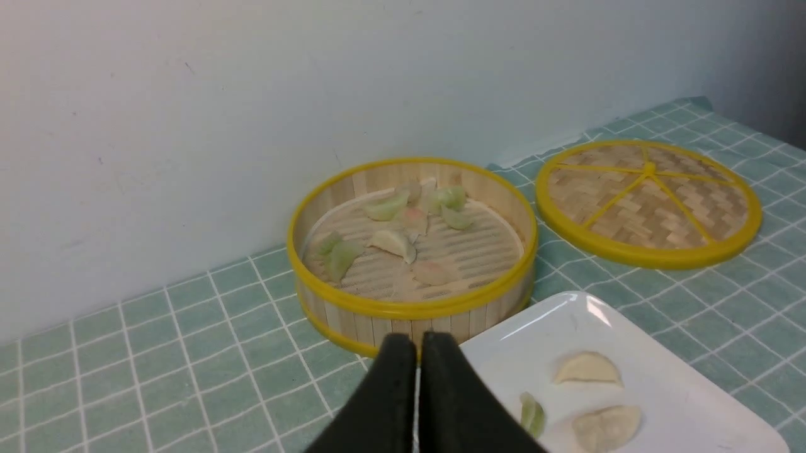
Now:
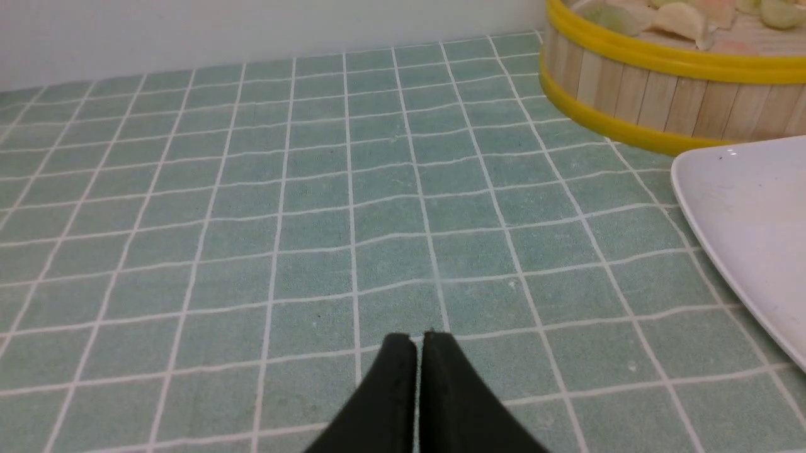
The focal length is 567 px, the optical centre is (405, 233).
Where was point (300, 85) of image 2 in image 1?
[83, 355]
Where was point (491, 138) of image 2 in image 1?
[269, 377]
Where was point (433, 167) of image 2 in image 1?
[225, 425]
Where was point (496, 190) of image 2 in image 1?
[281, 437]
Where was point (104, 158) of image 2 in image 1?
out of view
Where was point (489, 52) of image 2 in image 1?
[253, 277]
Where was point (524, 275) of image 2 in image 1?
out of view
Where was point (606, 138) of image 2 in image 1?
[356, 355]
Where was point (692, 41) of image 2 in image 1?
[401, 257]
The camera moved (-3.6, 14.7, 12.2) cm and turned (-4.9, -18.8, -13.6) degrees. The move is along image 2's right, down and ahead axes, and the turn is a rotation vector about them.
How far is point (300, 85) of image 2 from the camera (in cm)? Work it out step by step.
In image 1: (83, 355)
Lens distortion: small
Without the rotation = (83, 355) rotated by (4.9, 18.8, 13.6) degrees = (286, 245)
Parallax in y = 245 - 85 = 160 px
Pixels from centre = 245 - 233 = 12 px
Depth = (focal length · move down - pixels from centre · move ahead) / parallax = (567 · 14.7 - 12 · 12.2) / 160 = (8334.9 - 146.4) / 160 = 8188.5 / 160 = 51.2 cm
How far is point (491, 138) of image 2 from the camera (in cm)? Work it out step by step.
In image 1: (269, 377)
Lens distortion: small
Without the rotation = (269, 377) rotated by (4.9, 18.8, 13.6) degrees = (434, 310)
Parallax in y = 310 - 138 = 172 px
Pixels from centre = 310 - 233 = 77 px
Depth = (focal length · move down - pixels from centre · move ahead) / parallax = (567 · 14.7 - 77 · 12.2) / 172 = (8334.9 - 939.4) / 172 = 7395.5 / 172 = 43.0 cm
